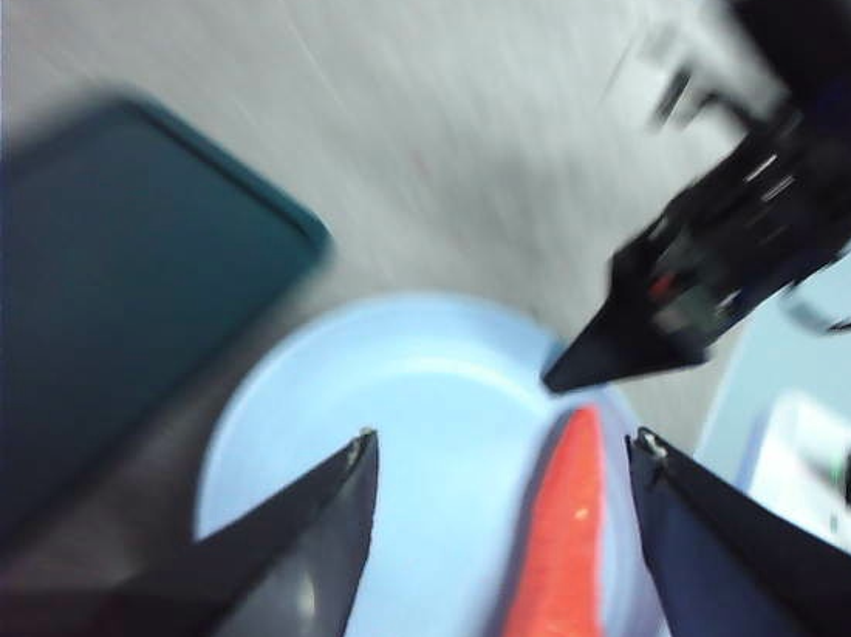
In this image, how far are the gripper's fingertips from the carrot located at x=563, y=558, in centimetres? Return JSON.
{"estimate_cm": 22.0}
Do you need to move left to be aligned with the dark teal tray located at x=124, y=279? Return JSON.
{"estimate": true}
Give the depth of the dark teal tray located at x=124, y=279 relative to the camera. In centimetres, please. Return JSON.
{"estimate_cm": 35.3}
